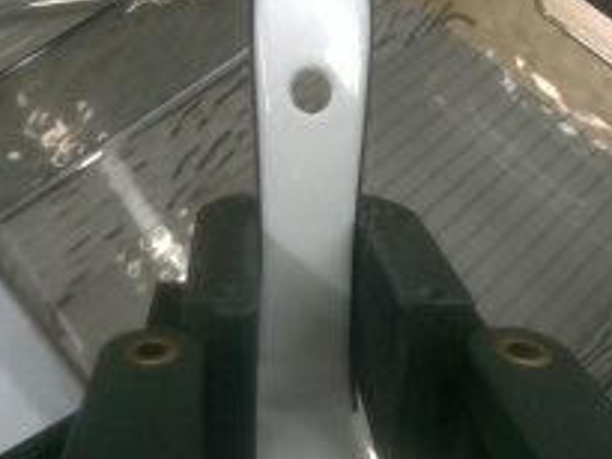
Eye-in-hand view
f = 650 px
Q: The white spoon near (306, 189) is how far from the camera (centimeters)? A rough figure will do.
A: 8
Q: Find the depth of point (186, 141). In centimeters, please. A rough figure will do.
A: 23
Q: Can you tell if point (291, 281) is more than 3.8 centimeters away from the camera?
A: yep
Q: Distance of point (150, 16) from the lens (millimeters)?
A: 240
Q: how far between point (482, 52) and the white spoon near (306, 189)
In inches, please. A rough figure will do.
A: 11
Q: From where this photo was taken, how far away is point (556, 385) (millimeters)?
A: 66
